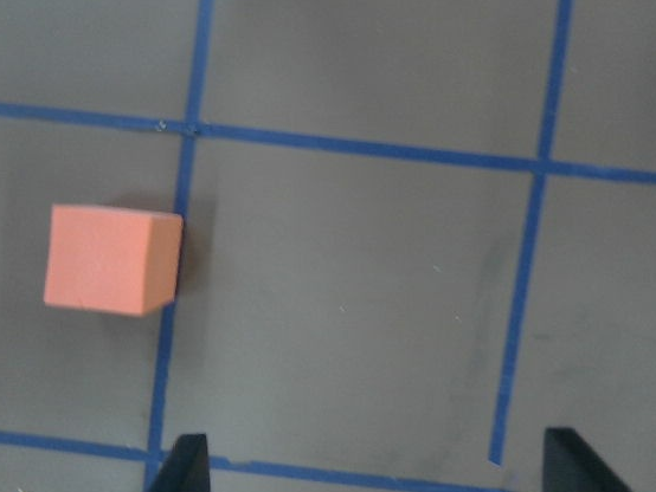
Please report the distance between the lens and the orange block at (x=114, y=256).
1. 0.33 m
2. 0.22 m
1. 0.33 m
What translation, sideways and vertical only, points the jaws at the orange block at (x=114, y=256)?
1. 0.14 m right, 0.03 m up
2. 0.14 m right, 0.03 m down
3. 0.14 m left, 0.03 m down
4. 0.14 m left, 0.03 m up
4. 0.14 m left, 0.03 m up
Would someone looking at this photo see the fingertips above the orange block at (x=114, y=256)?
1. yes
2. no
2. no
